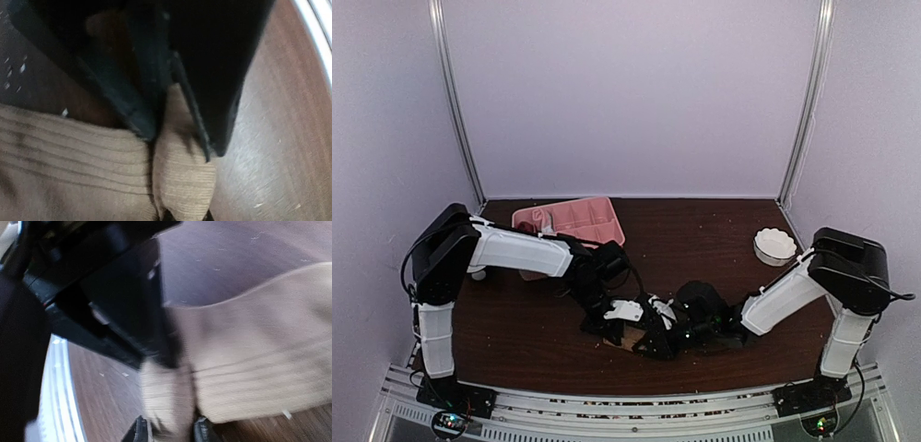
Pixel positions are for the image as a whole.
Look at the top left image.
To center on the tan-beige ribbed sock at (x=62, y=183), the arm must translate left.
